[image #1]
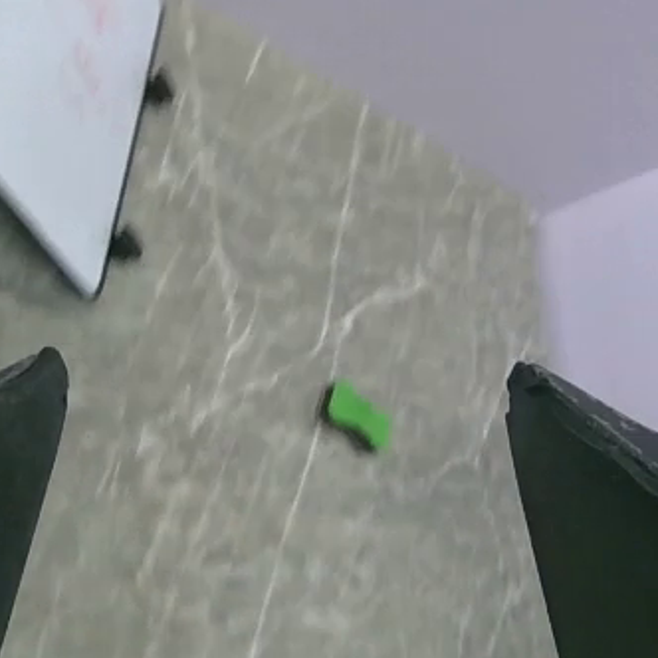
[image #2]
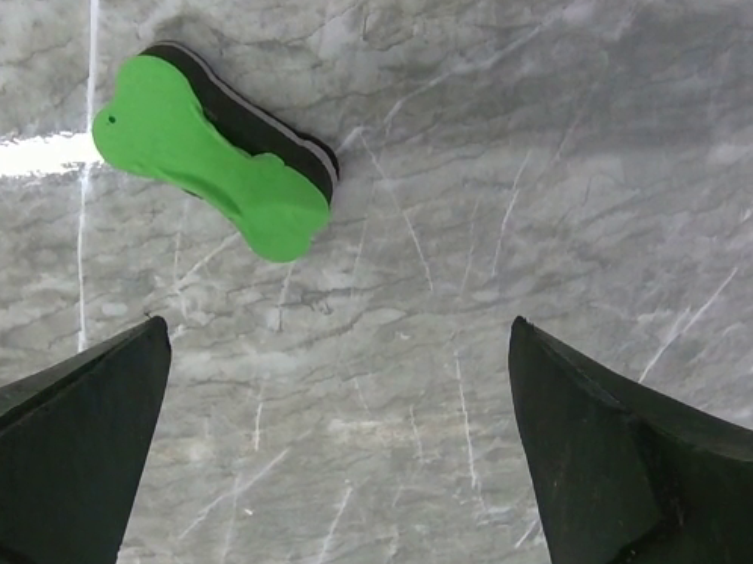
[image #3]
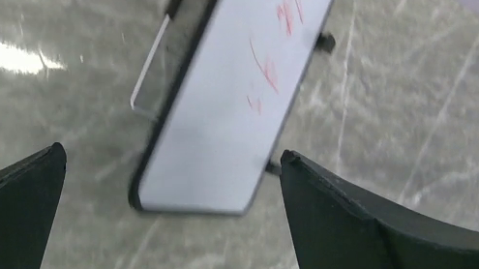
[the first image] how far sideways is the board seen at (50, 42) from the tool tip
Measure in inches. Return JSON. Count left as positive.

{"left_in": 6.0}

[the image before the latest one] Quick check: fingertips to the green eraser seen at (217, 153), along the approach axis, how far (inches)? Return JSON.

{"value_in": 2.1}

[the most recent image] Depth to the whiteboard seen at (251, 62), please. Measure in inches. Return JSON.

{"value_in": 11.2}

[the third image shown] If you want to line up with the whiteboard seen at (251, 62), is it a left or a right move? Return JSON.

{"value": "right"}

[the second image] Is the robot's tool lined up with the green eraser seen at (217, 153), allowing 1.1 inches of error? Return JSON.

{"value": false}

